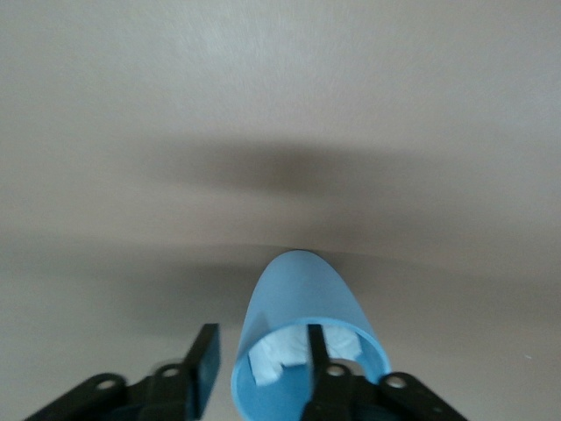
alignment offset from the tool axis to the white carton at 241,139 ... not in view
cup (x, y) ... 298,294
